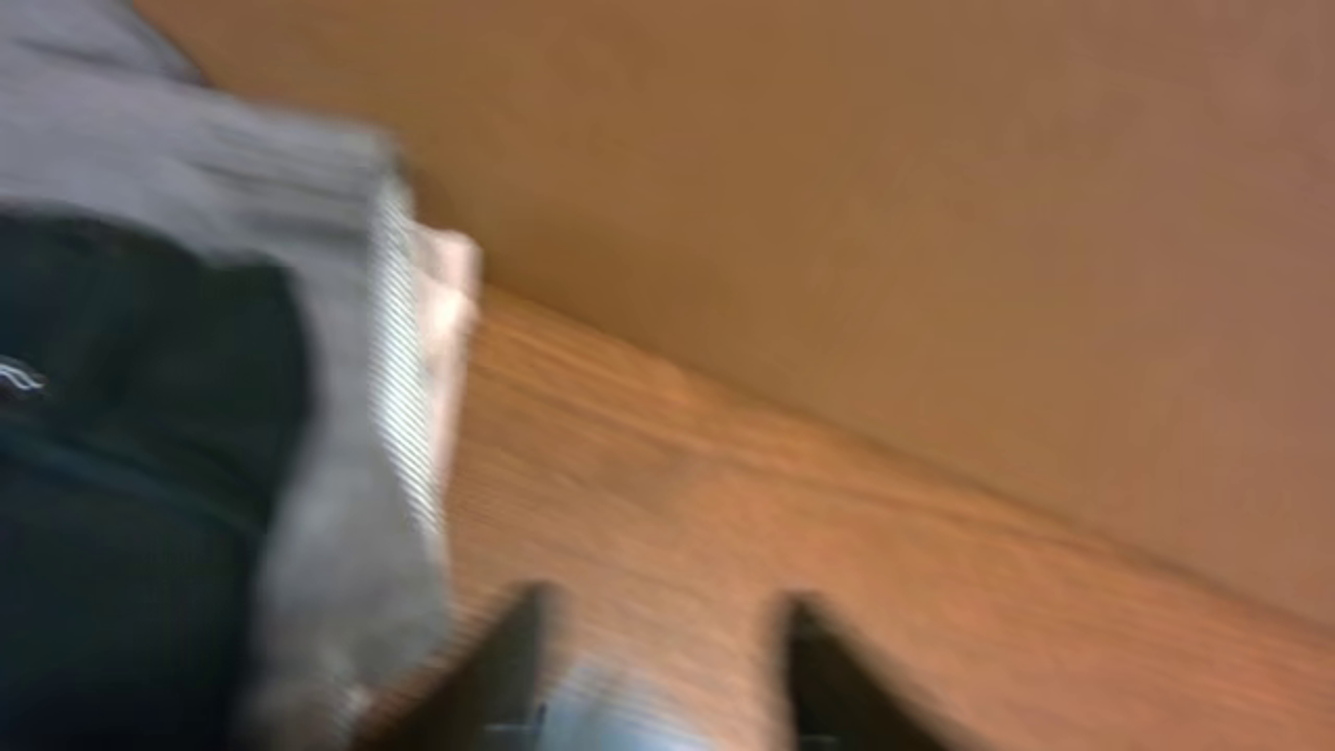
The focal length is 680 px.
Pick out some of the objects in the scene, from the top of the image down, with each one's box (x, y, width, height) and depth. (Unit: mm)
1. gray fabric bag: [0, 0, 448, 749], 194 mm
2. black cloth: [0, 213, 311, 538], 160 mm

